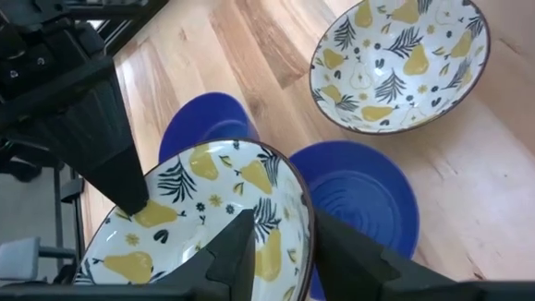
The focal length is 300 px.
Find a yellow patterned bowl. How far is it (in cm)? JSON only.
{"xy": [402, 54], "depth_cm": 25.6}
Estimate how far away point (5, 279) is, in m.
0.712
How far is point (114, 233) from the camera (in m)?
0.164
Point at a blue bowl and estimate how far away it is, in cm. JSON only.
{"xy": [358, 184], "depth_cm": 25.9}
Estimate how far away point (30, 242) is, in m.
0.694
